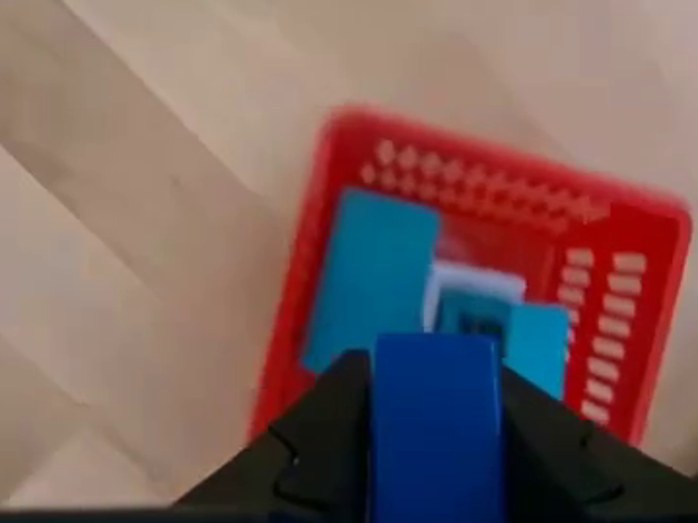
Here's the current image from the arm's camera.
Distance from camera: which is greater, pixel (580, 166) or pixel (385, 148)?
pixel (580, 166)

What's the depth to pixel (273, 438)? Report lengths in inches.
2.8

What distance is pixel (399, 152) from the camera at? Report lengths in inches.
7.2

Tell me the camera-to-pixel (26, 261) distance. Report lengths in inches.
8.3

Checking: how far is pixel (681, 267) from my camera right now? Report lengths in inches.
7.3

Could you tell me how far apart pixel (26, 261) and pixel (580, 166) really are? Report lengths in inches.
7.9

